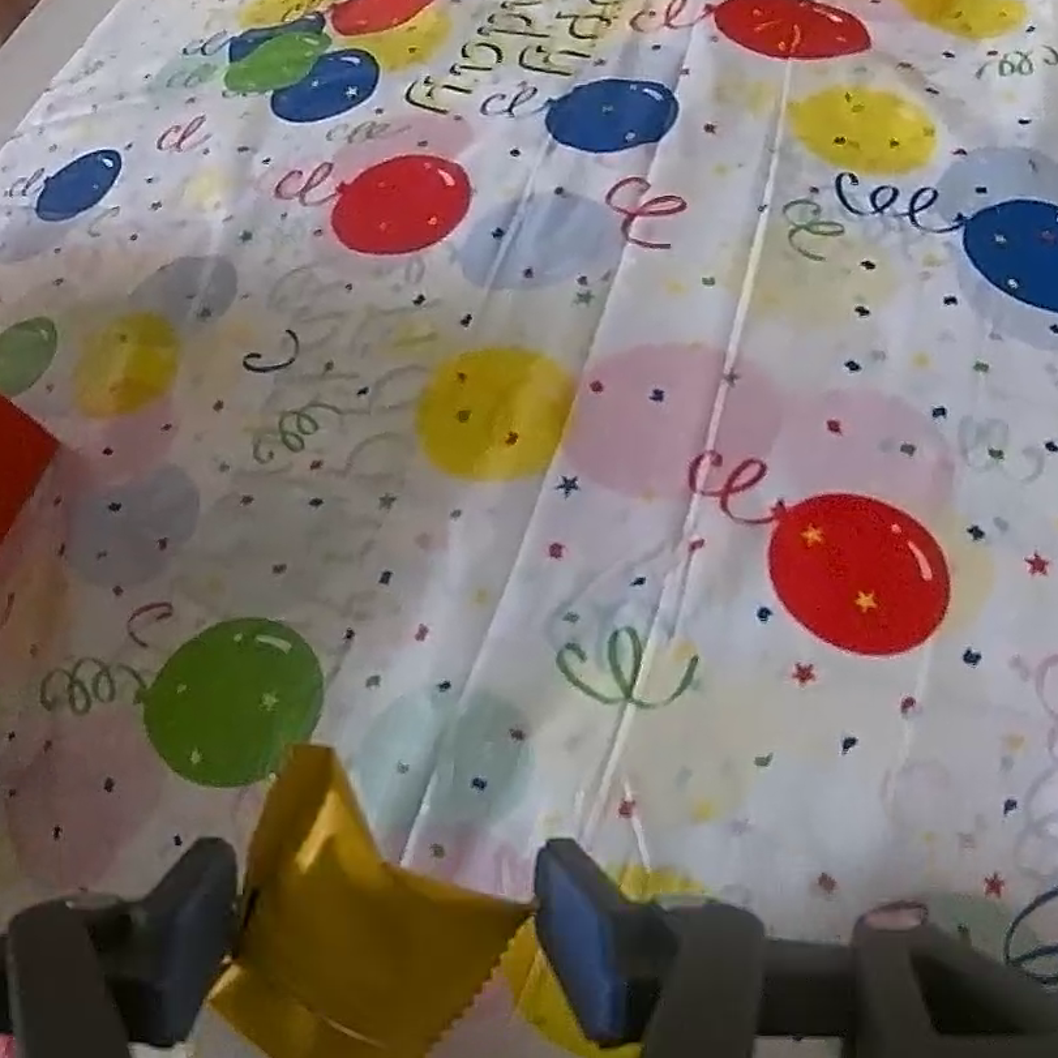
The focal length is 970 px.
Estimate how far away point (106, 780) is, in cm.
25.0
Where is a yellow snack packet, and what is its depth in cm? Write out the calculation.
Pixel: (355, 962)
Edge pixels: (246, 871), (446, 1028)
Size in pixels = sqrt((446 - 246)^2 + (1028 - 871)^2) = 254 px
Actual size ≈ 3.9 cm
Distance = focal length * actual size / size in pixels = 970 * 3.9 / 254 = 14.9 cm
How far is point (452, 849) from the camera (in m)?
0.205
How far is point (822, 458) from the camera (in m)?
0.202
